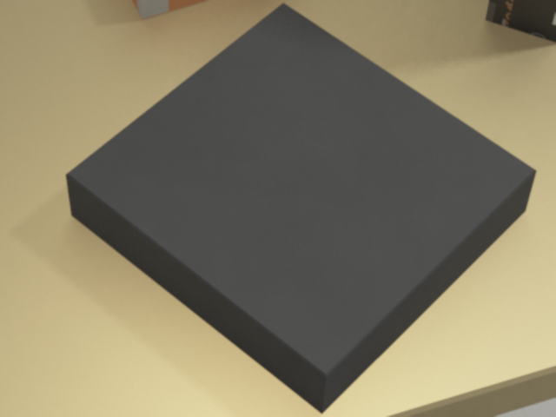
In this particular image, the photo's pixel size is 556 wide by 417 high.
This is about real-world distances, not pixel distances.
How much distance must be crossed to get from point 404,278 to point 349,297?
0.026m

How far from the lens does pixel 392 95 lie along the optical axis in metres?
0.705

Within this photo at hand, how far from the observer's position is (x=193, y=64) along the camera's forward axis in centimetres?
75.7

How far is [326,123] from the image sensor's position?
0.694 meters

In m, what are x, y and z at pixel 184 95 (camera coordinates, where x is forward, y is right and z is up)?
(0.702, -0.044, 0.053)

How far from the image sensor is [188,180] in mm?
672

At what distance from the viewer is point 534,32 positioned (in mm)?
773

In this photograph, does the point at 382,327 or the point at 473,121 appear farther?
the point at 473,121

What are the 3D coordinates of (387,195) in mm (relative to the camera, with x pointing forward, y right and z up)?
(670, 49, 6)

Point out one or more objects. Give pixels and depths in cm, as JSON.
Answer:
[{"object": "box", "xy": [301, 201], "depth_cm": 66.6}]

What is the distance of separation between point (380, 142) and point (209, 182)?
0.082 meters

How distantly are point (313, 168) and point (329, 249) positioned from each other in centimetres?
4.6

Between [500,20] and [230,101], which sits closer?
[230,101]

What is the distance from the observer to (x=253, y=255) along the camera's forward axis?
2.126 feet

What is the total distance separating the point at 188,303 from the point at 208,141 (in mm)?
76

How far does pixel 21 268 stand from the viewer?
68.0 centimetres

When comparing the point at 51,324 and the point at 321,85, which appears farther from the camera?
the point at 321,85

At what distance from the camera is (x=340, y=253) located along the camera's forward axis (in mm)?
650
